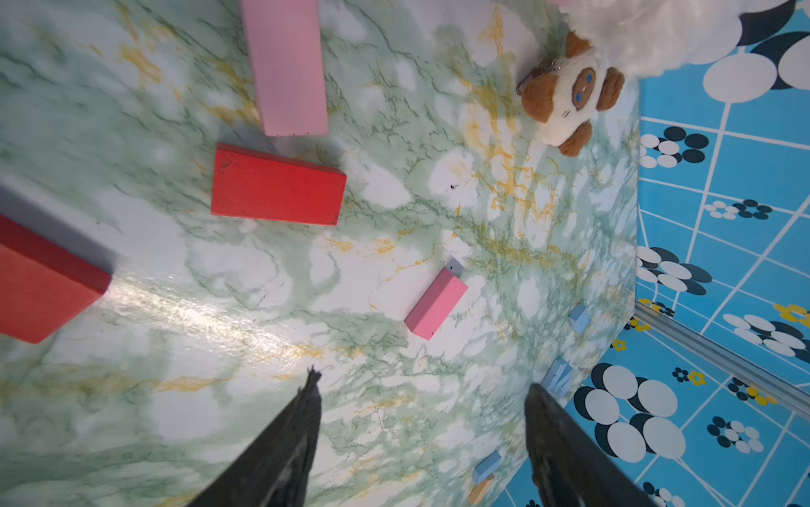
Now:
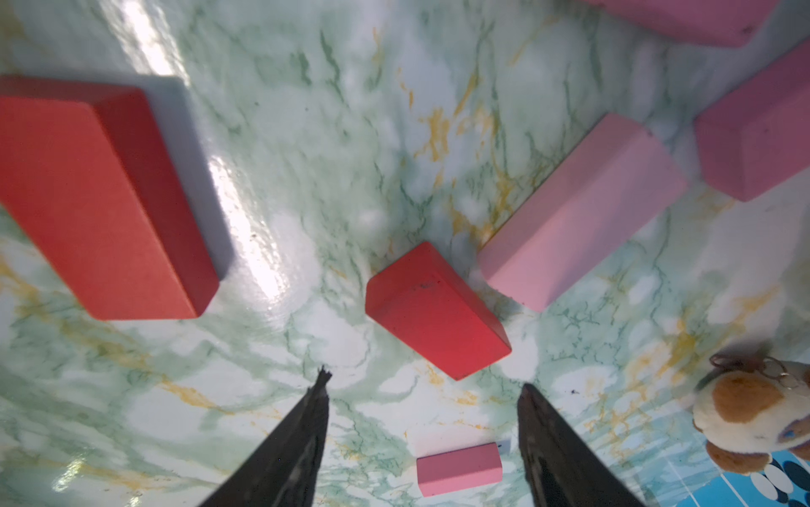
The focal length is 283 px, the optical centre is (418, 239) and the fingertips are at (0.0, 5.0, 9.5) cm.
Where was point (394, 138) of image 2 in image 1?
[115, 85]
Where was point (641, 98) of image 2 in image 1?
out of view
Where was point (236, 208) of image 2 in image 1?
[66, 210]
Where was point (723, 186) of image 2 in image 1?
out of view
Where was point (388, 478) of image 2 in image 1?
[402, 352]
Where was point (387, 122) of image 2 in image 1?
[98, 77]
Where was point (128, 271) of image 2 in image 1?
[21, 289]
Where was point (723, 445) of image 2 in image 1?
[560, 140]
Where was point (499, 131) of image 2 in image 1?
[178, 32]
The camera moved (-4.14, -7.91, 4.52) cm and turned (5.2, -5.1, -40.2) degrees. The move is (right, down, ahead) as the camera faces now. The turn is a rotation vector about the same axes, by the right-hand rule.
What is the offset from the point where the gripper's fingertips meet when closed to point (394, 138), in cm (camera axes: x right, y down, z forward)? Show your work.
Same point in image 1: (115, 85)
Lens distortion: small
Corrected for the turn = (115, 85) rotated by (-5.2, 5.1, 40.2) degrees = (316, -5)
Parallax in y = -5 - 138 = -143 px
Pixels from centre = -5 - 239 = -244 px
Depth = (focal length · move down - pixels from centre · move ahead) / parallax = (283 · (-7.91) - (-244) · 4.52) / (-143) = (-2238.53 - (-1102.88)) / (-143) = -1135.65 / (-143) = 7.9 cm
Right of the camera ≈ -0.7 cm
Down from the camera ≈ -2.6 cm
Offset = (right, down, depth) - fingertips = (-0.7, -2.6, 7.9) - (0.0, 5.0, 9.5) = (-0.7, -7.6, -1.6) cm
If I closed now, would that point be between the fingertips? no
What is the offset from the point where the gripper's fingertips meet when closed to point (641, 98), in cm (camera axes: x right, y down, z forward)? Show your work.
Same point in image 1: out of view, so can't triangulate
Estimated depth ≈ 8.3 cm
Right of the camera ≈ 6.5 cm
Down from the camera ≈ -3.9 cm
Offset = (right, down, depth) - fingertips = (6.5, -3.9, 8.3) - (0.0, 5.0, 9.5) = (6.5, -8.9, -1.2) cm
If I closed now, would that point be between the fingertips? no
